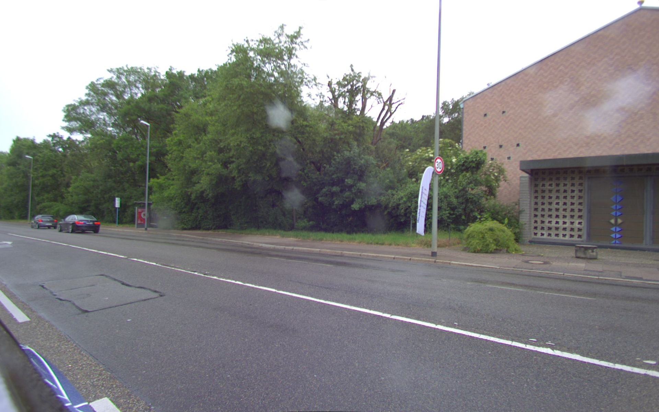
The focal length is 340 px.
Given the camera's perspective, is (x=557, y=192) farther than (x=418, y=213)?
Yes

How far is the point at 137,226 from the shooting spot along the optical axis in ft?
127

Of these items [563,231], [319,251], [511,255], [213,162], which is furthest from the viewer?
[213,162]

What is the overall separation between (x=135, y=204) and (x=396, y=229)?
102ft

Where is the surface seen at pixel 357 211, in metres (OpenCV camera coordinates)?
(2.00, 0.38, 20.75)

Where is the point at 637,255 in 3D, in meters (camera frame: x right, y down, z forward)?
(11.48, 1.82, 12.56)

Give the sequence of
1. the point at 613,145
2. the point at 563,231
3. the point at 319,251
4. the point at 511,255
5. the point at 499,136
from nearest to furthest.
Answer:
the point at 511,255, the point at 319,251, the point at 563,231, the point at 613,145, the point at 499,136

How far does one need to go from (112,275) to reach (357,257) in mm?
7921

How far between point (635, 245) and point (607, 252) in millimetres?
2179

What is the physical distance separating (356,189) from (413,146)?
42.1 metres

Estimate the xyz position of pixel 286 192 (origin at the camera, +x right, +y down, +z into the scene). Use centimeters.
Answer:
(-265, -86, 2362)

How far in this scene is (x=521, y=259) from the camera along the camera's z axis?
1114 centimetres

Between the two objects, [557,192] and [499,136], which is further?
[499,136]

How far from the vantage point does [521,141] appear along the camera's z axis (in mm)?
21030

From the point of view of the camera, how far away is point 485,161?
17.1 metres

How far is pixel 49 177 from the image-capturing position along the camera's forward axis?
55.2 metres

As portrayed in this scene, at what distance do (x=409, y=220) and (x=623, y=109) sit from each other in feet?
41.5

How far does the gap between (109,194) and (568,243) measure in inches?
1915

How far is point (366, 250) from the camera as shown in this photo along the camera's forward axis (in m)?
14.1

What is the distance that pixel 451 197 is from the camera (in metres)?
17.9

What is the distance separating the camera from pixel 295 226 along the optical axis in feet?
115

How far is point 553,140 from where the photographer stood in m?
20.0

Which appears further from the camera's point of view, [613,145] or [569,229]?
[613,145]
